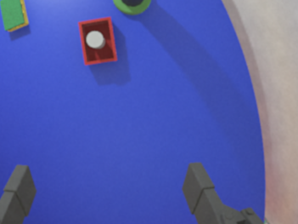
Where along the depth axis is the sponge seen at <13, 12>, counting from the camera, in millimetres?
Estimated at 353 millimetres.
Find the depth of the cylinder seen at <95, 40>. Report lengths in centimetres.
37.1 centimetres, roughly.
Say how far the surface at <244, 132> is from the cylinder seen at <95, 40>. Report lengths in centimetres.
Straight line: 48.6 centimetres.
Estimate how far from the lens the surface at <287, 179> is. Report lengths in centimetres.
Somewhere near 73.7 centimetres.
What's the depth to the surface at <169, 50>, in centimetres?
Somewhere near 46.8 centimetres.
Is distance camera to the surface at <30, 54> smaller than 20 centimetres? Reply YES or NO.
NO
